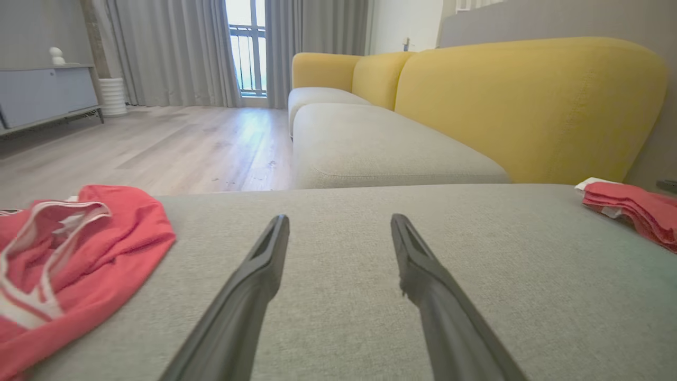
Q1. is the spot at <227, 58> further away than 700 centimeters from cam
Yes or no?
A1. no

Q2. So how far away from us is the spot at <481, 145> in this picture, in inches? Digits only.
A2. 33.4

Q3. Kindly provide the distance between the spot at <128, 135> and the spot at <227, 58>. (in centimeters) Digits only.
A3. 174.8

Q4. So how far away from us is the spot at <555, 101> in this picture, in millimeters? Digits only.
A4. 610

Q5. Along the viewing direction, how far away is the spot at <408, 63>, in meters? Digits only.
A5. 1.444

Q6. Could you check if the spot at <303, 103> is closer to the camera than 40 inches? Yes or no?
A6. no

